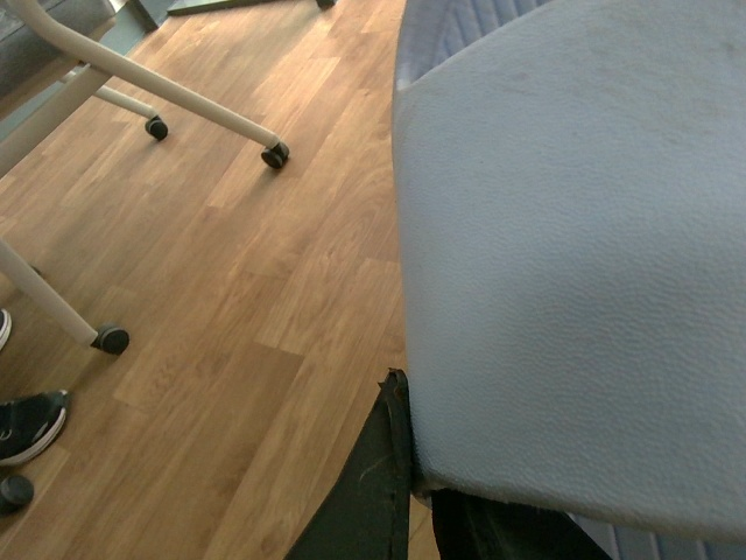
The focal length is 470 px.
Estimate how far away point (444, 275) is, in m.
0.07
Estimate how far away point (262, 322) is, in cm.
76.0
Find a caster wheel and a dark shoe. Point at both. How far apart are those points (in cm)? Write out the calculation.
Caster wheel: pixel (112, 338), depth ≈ 82.8 cm
Dark shoe: pixel (32, 431), depth ≈ 76.9 cm
Offset across the image ≈ 18.0 cm
Depth offset = 82.8 - 76.9 = 5.9 cm
Total distance = √(offset across the image² + depth offset²) = √(18.0² + 5.9²) = 18.9 cm
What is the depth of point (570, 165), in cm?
6.1
